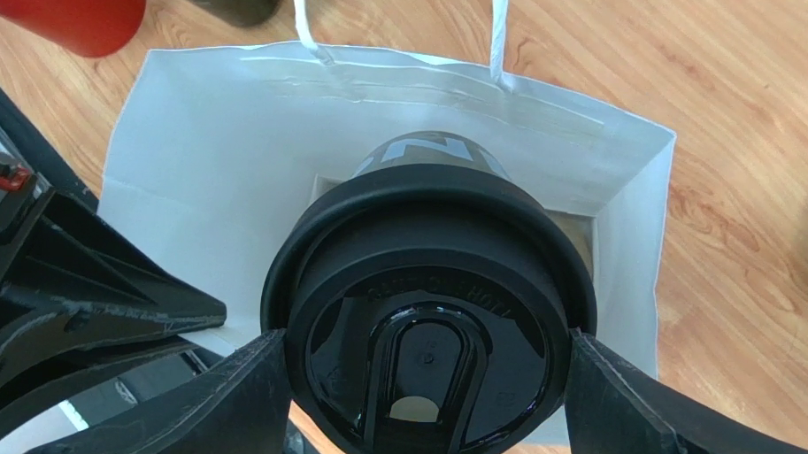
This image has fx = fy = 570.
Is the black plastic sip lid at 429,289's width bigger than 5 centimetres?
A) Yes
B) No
A
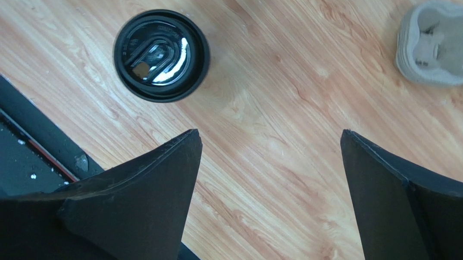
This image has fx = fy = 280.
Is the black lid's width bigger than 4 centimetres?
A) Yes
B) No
A
